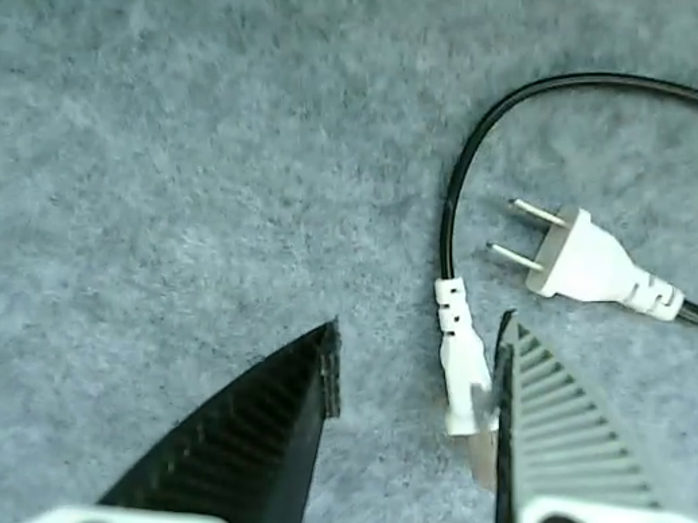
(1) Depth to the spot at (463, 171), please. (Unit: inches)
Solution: 6.3 in
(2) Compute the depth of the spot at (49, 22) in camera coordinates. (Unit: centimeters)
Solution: 16.1 cm
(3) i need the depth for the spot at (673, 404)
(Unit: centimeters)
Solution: 17.1 cm
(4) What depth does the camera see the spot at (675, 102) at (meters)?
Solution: 0.156 m
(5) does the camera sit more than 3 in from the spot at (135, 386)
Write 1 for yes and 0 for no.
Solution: 1
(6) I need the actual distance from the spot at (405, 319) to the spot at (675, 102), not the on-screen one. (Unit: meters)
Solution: 0.091 m
